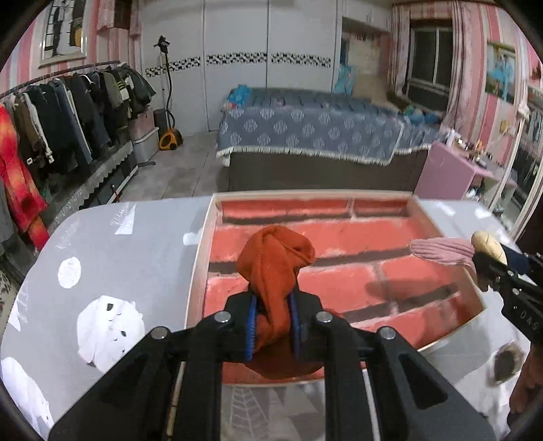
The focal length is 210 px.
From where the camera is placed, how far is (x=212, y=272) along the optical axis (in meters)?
0.23

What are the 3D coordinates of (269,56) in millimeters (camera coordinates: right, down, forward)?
(-28, -2386, 2312)

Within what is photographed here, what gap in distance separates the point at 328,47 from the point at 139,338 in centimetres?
356.4

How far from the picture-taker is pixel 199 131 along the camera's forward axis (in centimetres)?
294.9

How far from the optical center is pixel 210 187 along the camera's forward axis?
1.79m

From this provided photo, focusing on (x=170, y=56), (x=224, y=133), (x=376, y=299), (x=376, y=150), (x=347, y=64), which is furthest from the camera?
(x=347, y=64)

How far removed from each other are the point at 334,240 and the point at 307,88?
3.21 m

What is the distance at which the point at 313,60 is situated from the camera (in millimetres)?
2368

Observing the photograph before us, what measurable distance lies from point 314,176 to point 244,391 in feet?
4.64

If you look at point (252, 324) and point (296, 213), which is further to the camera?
point (296, 213)

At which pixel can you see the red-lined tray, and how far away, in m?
(207, 238), 0.245 m

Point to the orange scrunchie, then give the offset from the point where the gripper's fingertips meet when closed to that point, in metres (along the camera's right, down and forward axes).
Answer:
(275, 265), offset (0.002, -0.014, -0.031)

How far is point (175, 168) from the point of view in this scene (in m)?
2.08

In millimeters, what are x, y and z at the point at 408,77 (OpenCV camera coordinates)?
(2134, -2255, 2125)

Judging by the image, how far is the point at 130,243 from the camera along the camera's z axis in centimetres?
25.1

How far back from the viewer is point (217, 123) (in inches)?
114.18

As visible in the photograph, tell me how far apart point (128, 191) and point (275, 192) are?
206.2cm

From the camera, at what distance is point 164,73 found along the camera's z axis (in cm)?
220.8

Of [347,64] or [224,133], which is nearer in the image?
[224,133]
